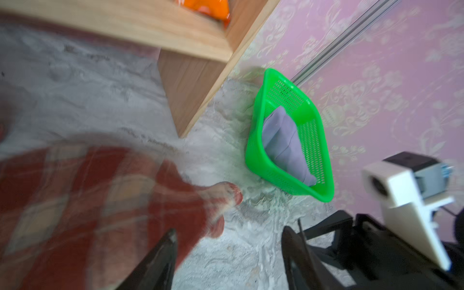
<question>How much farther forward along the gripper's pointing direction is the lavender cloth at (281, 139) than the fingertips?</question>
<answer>31 centimetres</answer>
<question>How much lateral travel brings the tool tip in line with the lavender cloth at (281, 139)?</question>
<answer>right: 13 centimetres</answer>
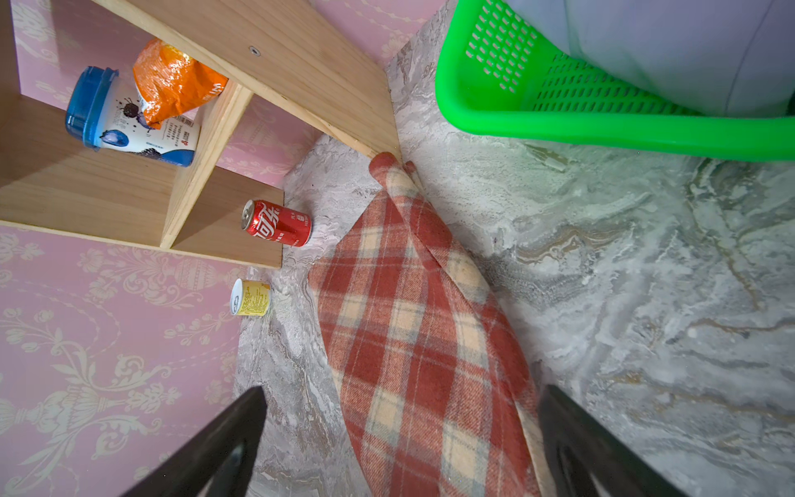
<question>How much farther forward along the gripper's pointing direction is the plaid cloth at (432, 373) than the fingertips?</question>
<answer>14 centimetres</answer>
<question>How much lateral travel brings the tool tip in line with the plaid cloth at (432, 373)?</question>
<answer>right: 3 centimetres</answer>
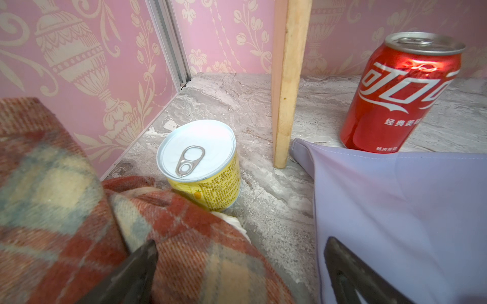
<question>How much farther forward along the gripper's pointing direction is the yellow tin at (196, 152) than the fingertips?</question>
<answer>8 centimetres</answer>
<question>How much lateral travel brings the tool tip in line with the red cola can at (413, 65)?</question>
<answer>right: 14 centimetres</answer>
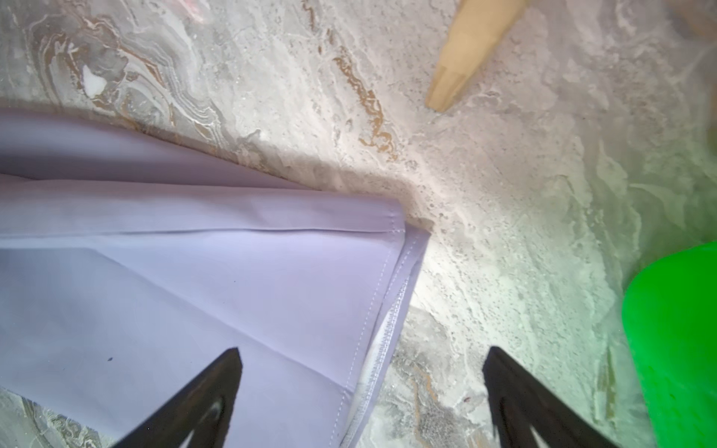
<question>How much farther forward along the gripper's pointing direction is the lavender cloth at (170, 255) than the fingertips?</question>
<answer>9 centimetres</answer>
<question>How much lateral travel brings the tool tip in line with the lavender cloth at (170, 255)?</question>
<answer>left: 14 centimetres</answer>
